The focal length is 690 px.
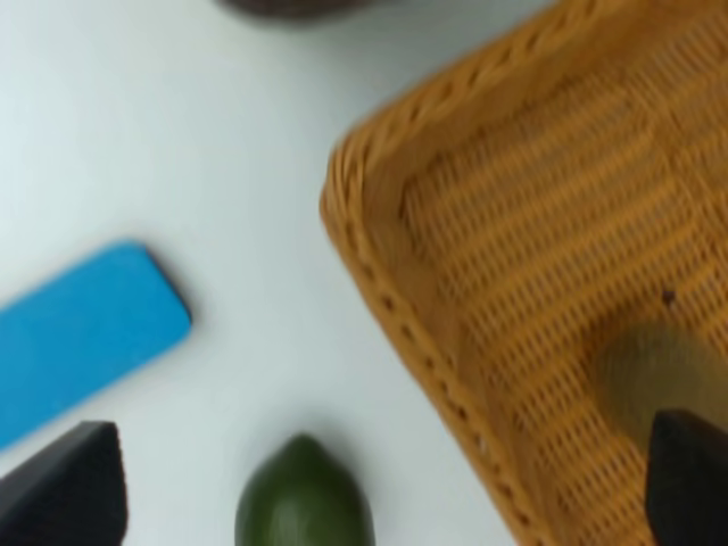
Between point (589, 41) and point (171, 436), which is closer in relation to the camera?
point (589, 41)

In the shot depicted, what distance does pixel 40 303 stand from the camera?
288 mm

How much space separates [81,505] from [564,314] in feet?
0.852

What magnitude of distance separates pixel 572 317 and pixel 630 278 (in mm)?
35

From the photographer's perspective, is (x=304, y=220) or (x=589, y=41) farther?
(x=304, y=220)

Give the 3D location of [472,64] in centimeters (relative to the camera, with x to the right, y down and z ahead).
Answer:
(3.9, -7.8, 25.6)

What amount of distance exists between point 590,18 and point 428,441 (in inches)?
8.09

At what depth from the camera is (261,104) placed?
312mm

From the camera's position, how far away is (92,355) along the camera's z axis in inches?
11.50

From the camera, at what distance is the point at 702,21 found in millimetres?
295

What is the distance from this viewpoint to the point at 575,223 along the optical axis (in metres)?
0.323

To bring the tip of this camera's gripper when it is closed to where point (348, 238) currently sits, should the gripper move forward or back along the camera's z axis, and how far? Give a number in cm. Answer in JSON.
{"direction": "forward", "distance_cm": 13.2}

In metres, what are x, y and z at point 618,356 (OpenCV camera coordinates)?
(0.106, 0.034, 0.294)

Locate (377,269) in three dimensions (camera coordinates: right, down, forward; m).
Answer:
(0.004, -0.003, 0.251)

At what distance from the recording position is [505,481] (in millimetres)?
268

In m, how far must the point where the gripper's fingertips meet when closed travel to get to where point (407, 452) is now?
0.232

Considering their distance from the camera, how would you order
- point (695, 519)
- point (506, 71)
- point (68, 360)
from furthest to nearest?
point (68, 360) > point (506, 71) > point (695, 519)

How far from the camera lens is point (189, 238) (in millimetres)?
310

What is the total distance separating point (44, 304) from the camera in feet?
0.946

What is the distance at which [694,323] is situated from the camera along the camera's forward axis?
1.120 feet

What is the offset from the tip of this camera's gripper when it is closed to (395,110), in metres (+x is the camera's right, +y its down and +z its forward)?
(0.008, -0.090, 0.133)

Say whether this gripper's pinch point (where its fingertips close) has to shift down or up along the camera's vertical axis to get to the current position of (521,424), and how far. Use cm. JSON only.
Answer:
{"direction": "down", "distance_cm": 3.9}

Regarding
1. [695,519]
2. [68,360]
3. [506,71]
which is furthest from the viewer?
[68,360]

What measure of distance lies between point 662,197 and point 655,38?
74mm

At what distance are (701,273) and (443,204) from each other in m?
0.134

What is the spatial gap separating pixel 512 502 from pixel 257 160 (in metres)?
0.181

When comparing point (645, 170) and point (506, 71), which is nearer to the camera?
point (506, 71)
